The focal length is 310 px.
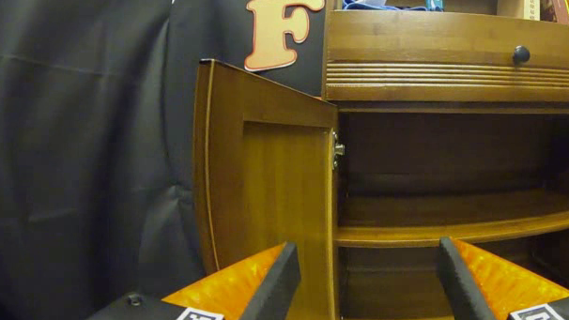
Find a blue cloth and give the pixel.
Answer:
(352, 4)

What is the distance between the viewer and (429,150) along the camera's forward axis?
277 millimetres

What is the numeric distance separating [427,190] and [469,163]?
54mm

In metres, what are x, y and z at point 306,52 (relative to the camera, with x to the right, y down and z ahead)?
(0.020, -0.127, 0.294)

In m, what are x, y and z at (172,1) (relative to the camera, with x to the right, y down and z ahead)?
(-0.188, -0.255, 0.377)

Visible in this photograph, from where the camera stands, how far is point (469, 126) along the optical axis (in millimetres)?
260

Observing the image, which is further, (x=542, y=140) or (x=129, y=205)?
(x=129, y=205)

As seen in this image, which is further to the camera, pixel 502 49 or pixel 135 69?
pixel 135 69

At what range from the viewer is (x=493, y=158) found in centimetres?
26.0

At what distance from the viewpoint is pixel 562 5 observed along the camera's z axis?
11.3 centimetres

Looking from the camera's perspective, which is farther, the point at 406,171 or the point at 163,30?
the point at 163,30

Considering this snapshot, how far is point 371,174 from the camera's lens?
296 millimetres

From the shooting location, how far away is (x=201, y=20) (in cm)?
35.3

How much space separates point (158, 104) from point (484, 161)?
40.1 centimetres

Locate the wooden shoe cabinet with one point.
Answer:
(482, 68)

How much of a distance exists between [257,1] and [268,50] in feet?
0.25

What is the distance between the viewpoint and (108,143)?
0.34 meters

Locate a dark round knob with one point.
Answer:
[520,53]

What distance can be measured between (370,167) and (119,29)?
36.5 centimetres

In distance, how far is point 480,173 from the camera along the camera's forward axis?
0.878ft
